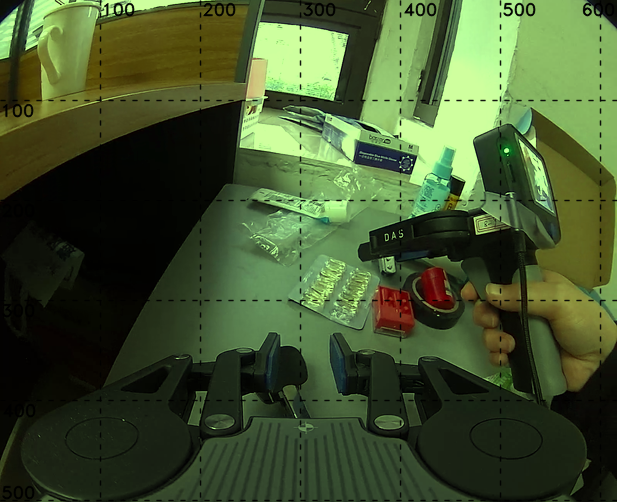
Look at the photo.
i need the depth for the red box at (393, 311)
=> 9.1 inches
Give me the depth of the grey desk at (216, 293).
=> 9.4 inches
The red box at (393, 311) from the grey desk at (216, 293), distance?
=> 5.9 inches
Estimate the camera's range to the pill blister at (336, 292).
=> 10.5 inches
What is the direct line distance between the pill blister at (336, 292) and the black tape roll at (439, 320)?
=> 4.0 inches
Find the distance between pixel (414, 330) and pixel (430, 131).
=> 26.4 inches
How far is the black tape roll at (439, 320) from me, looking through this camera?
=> 9.7 inches
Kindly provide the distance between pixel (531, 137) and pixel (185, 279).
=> 21.0 inches
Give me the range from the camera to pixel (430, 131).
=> 27.1 inches
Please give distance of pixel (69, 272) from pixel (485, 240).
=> 27.5 inches
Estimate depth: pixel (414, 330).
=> 9.7 inches
